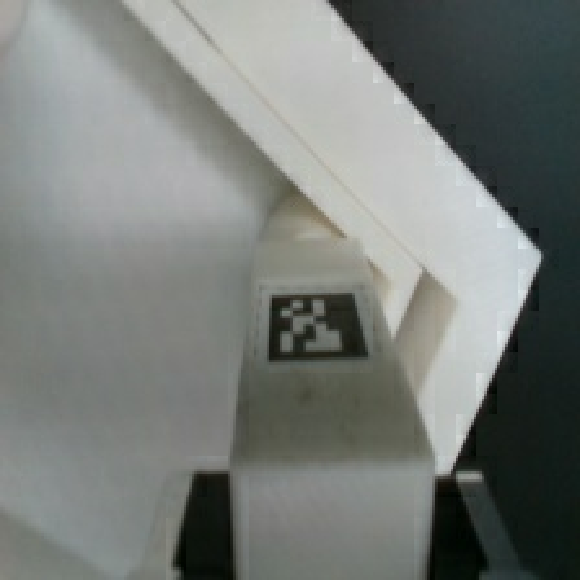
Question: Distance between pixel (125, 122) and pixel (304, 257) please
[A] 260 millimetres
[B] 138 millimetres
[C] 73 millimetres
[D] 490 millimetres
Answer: C

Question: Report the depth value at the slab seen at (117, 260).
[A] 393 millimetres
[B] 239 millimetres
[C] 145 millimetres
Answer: C

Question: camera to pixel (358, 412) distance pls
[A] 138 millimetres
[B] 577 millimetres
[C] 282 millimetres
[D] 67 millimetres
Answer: D

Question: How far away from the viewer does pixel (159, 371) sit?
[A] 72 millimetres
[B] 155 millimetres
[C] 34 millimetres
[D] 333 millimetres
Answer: B

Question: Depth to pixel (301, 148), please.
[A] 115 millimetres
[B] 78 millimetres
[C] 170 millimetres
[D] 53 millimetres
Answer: A

